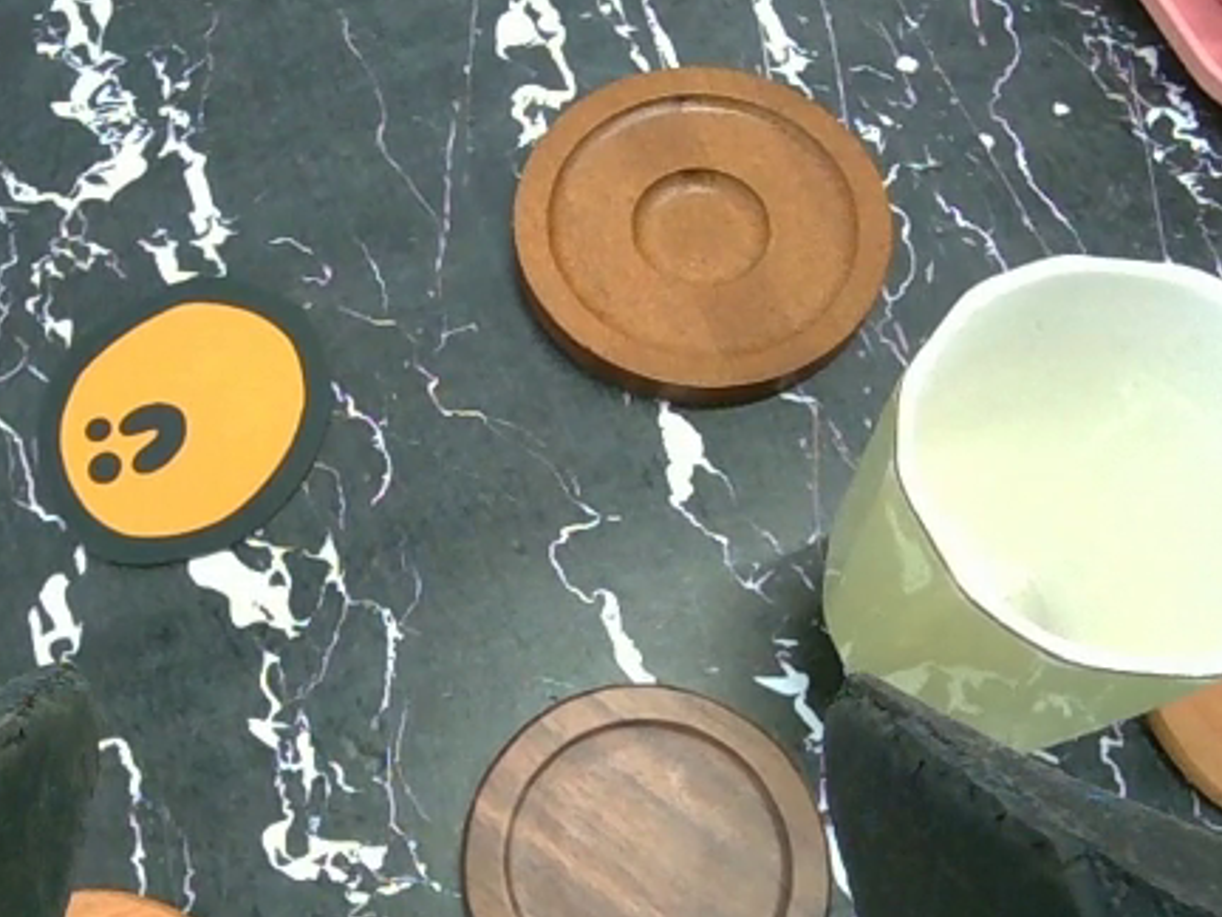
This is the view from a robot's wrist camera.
Which way, left or right, should the brown rimmed coaster at (643, 833) be dragged across the image to reach the orange face-print coaster at (193, 403)?
Left.
If the gripper fingers can only open to 10 centimeters, is the orange face-print coaster at (193, 403) too wide to fit between them? Return a boolean.
False
Regarding the picture, is the brown rimmed coaster at (643, 833) down or up from the orange face-print coaster at (193, 403)?
Down.
